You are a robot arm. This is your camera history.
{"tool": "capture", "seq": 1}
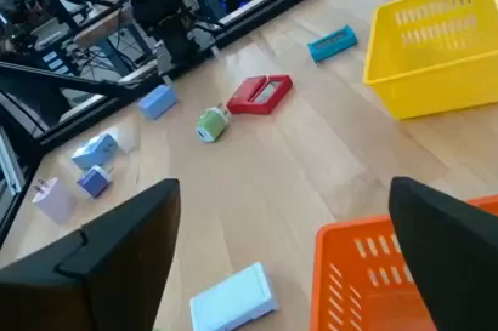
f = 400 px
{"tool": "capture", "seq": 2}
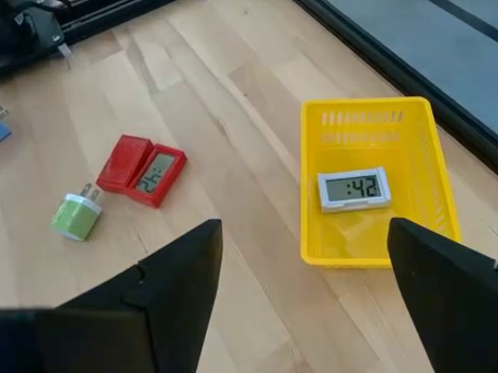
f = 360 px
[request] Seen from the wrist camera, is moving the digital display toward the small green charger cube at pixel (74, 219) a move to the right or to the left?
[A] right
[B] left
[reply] [B]
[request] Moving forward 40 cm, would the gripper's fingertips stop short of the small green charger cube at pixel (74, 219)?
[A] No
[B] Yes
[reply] [A]
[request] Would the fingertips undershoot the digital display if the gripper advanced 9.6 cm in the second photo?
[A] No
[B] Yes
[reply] [B]
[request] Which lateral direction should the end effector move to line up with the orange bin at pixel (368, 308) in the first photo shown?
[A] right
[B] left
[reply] [A]
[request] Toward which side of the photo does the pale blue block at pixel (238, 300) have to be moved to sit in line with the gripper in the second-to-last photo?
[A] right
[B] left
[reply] [A]
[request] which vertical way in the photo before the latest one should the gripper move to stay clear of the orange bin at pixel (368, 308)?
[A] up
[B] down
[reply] [A]
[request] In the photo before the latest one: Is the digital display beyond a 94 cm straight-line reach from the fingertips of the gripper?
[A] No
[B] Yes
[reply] [A]
